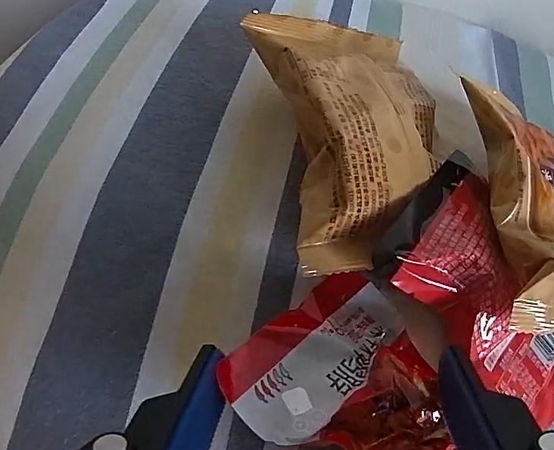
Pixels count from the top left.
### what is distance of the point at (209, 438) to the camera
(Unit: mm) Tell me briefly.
From where the picture was taken, the point at (209, 438) is about 100 mm away.

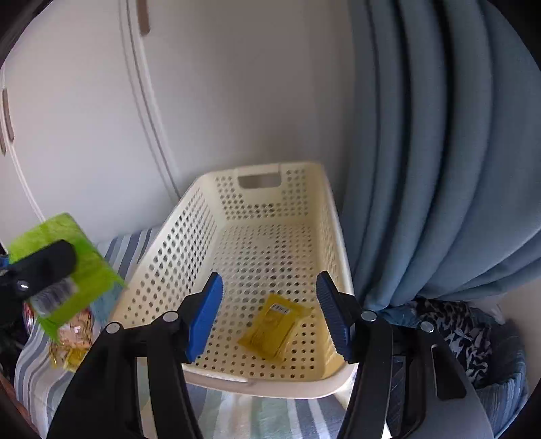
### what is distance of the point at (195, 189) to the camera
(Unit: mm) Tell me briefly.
From where the picture was taken, the point at (195, 189) is about 292 mm away.

